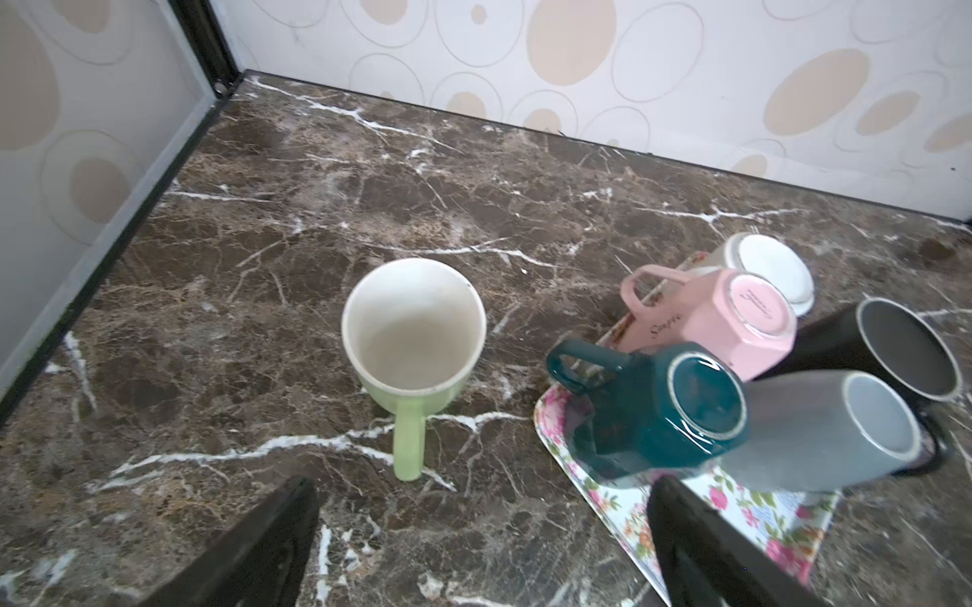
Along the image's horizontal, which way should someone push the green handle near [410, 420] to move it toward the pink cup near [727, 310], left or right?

right

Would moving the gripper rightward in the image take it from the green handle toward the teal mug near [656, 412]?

yes

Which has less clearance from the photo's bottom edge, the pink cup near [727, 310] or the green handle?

the green handle

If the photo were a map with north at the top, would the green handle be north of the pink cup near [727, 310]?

no

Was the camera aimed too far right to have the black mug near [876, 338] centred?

no

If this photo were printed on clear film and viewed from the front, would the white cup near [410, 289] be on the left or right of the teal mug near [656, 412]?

left

